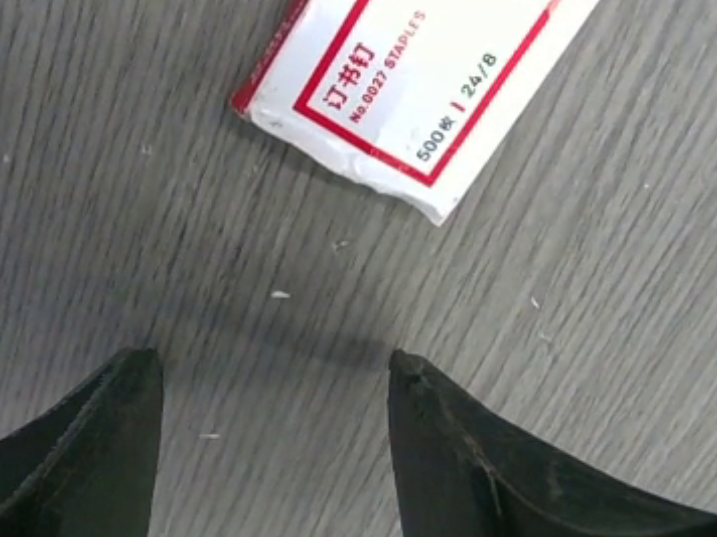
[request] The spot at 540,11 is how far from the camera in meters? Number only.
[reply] 0.121
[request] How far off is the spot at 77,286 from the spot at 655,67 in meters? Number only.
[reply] 0.109
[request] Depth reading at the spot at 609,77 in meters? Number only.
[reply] 0.141
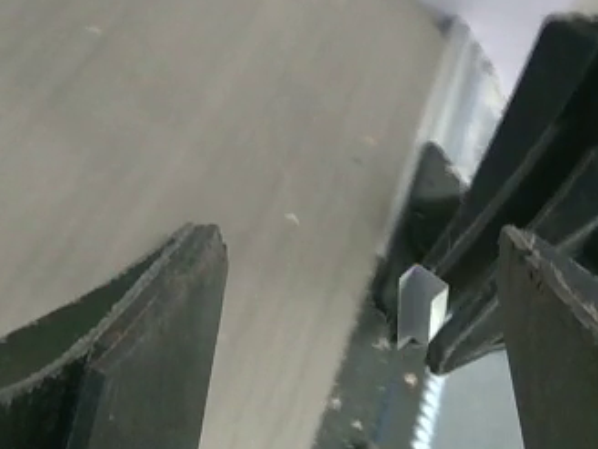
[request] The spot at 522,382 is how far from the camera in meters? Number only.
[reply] 0.125
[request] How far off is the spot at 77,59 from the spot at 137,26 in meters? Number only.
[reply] 0.053
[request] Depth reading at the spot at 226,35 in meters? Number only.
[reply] 0.510
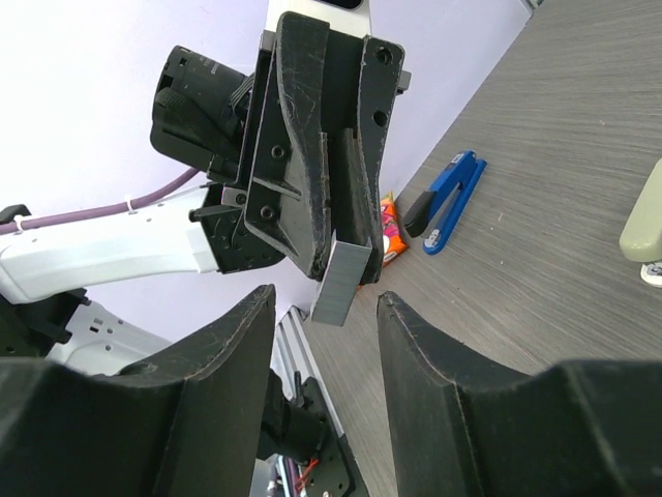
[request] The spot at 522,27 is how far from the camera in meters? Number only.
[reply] 0.709
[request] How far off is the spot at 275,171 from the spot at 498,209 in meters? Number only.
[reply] 0.387
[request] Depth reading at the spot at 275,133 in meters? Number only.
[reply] 0.190
